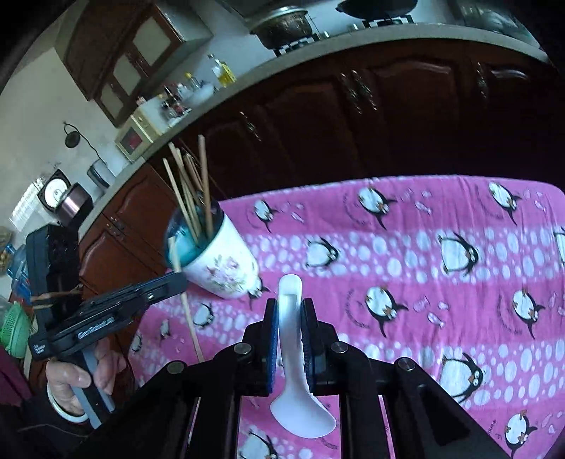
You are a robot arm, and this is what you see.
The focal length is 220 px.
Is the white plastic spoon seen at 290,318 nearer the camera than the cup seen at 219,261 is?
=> Yes
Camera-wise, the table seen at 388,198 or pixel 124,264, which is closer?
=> The table seen at 388,198
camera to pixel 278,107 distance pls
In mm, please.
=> Roughly 628 mm
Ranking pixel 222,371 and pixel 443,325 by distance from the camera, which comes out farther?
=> Pixel 443,325
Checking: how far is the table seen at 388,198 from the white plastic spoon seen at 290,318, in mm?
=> Roughly 223 mm
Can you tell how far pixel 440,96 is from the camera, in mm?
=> Roughly 391 mm
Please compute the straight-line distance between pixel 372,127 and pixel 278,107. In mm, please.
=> Roughly 324 mm
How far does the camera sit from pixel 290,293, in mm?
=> Roughly 122 mm
